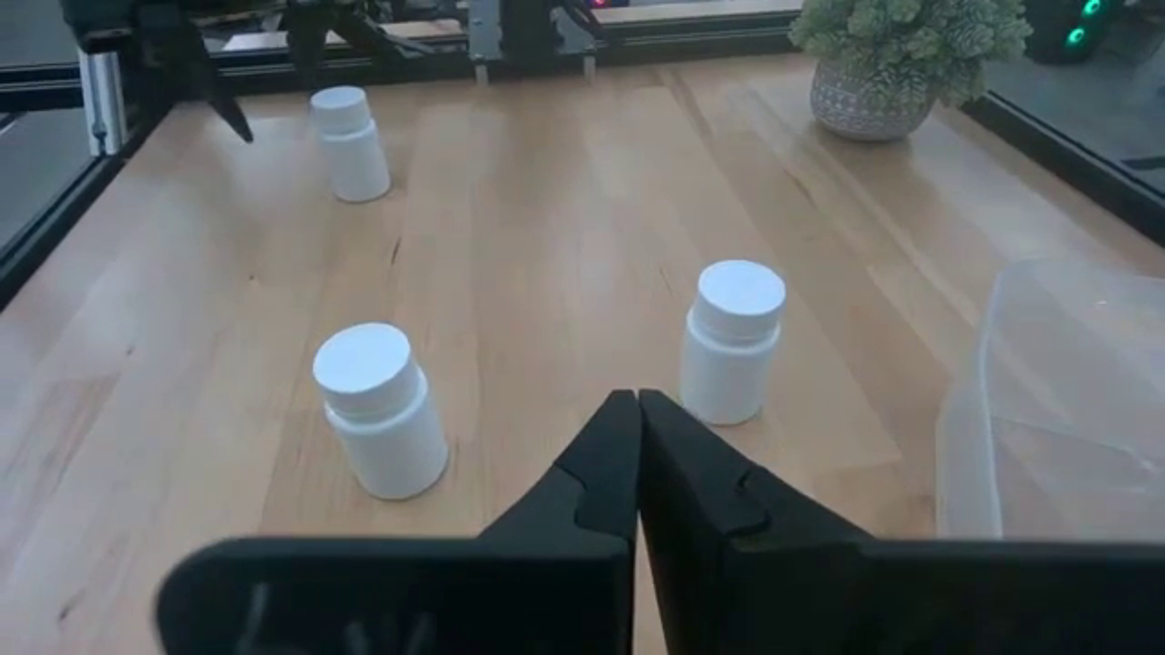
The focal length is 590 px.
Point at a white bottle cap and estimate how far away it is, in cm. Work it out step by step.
Position in the image: (738, 306)
Endpoints: (698, 291), (781, 312)
Size in pixels = √((781 - 698)² + (312 - 291)²) = 86 px
Actual size ≈ 3.4 cm
Depth = focal length · actual size / size in pixels = 590 · 3.4 / 86 = 23.3 cm
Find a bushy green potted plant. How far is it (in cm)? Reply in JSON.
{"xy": [900, 51], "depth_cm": 39.5}
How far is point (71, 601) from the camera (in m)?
0.223
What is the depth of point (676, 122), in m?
0.511
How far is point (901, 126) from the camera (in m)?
0.446
